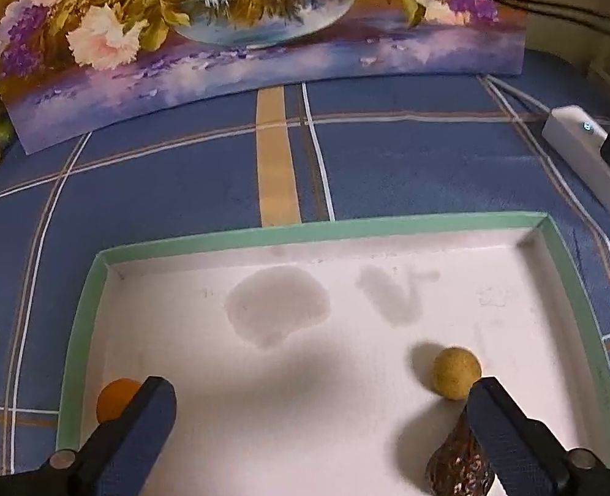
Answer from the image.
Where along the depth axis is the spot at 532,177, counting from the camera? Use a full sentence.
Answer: The estimated depth of the spot at 532,177 from the camera is 26cm.
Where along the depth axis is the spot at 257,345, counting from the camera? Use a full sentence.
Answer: The estimated depth of the spot at 257,345 from the camera is 20cm.
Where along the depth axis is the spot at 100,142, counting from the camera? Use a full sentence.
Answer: The estimated depth of the spot at 100,142 from the camera is 33cm.
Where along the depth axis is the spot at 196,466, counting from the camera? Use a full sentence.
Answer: The estimated depth of the spot at 196,466 from the camera is 16cm.
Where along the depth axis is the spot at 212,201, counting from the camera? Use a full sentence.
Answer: The estimated depth of the spot at 212,201 from the camera is 26cm.
